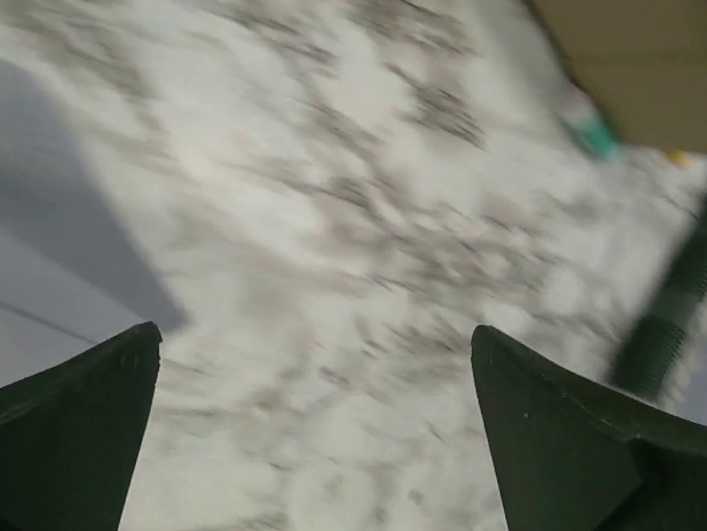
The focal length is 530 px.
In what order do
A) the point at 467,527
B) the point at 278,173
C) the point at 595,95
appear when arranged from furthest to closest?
1. the point at 467,527
2. the point at 595,95
3. the point at 278,173

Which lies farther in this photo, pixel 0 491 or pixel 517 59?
pixel 517 59

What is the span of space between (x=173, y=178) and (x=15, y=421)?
16.0cm

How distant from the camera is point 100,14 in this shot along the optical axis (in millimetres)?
194

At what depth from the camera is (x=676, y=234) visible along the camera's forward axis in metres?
0.542

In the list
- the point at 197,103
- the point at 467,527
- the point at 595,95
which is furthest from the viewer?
the point at 467,527

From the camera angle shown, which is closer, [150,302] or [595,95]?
[150,302]

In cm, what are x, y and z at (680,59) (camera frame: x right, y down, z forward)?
(17.7, -11.1, 28.6)

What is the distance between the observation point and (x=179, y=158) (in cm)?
22.5

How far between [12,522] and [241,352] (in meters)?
0.189

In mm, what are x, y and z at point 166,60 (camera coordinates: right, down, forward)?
(-76, -83, 211)

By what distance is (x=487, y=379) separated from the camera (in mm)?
136

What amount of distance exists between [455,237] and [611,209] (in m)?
0.191

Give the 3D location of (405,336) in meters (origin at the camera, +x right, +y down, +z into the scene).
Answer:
(0.033, 0.046, 0.340)

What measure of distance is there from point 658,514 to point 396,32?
0.854ft

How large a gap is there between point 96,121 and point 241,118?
0.202 ft

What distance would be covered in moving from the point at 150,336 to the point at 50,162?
10.1cm

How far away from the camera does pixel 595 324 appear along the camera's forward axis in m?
0.489

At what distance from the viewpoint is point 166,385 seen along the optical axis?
0.249m

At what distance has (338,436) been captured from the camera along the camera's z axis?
12.92 inches

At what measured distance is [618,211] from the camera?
18.09 inches

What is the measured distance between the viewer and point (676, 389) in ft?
2.189

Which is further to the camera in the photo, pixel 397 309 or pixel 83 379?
pixel 397 309
